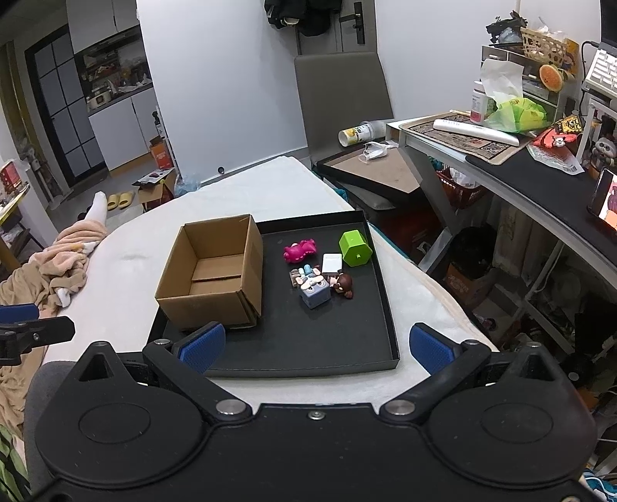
1. Which one is deeper in the image, point 356,40 or point 248,388?
Point 356,40, I'd say.
2. What distance separates point 491,321 from the camera? Round it.
Its depth is about 35 inches.
3. Depth-wise, point 199,50 or point 204,174: which comes first?
It's point 199,50.
4. Work out whether point 89,140 or point 364,255 is the more distant one.
Point 89,140 is the farther one.
5. Q: distance between point 491,321 and point 364,255? Round it.
Straight line: 27 inches.
